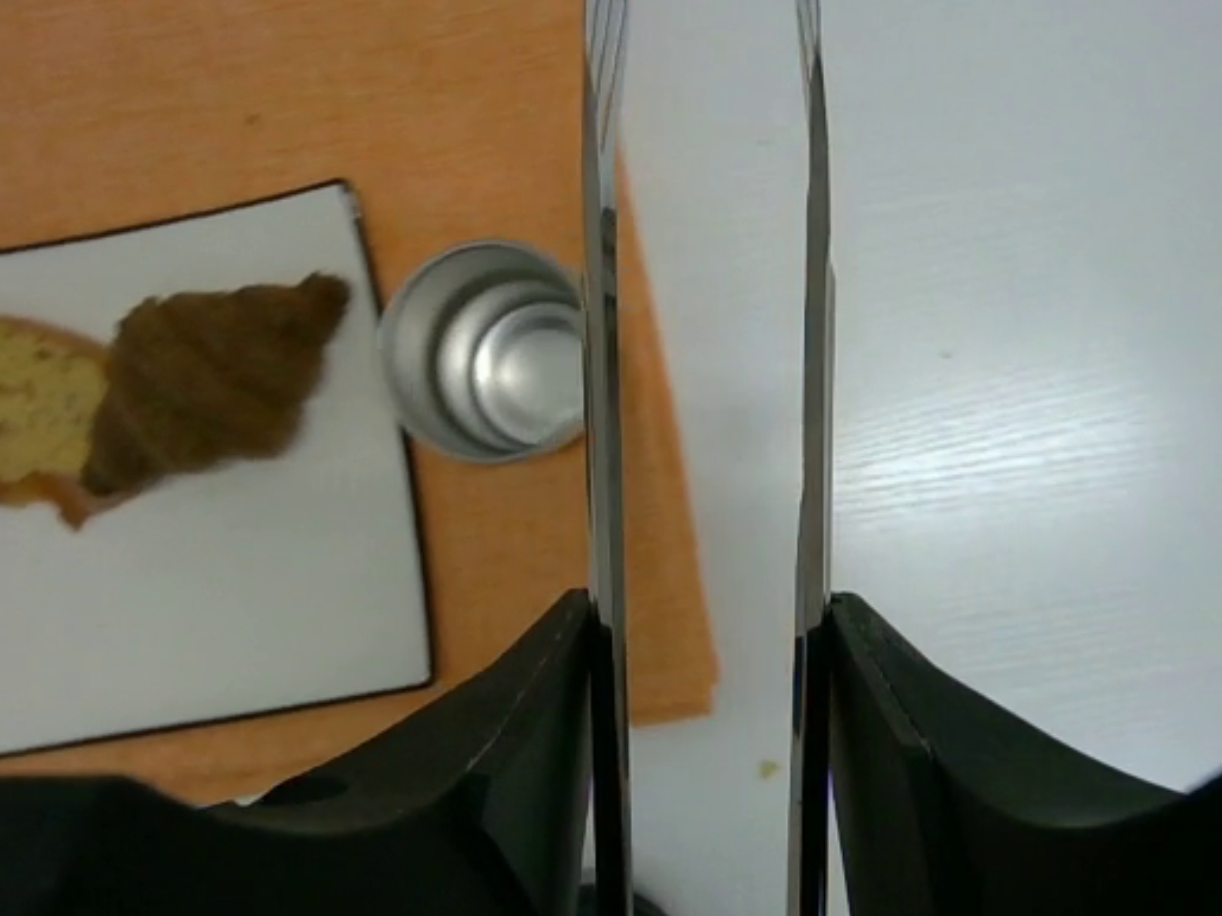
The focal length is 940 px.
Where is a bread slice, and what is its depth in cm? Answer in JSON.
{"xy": [27, 378], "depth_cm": 37.9}
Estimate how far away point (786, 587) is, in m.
0.401
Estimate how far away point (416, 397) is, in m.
0.344
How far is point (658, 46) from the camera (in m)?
0.403
